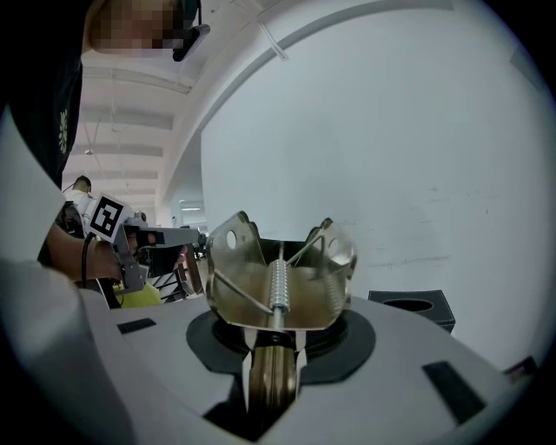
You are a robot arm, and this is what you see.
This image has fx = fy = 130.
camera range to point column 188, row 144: 49 inches
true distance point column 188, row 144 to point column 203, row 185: 29 inches
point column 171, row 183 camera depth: 84 inches
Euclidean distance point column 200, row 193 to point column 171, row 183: 94 inches
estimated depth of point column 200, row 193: 172 inches
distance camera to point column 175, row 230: 7 inches
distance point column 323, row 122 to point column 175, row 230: 22 inches
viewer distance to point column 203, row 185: 42 inches
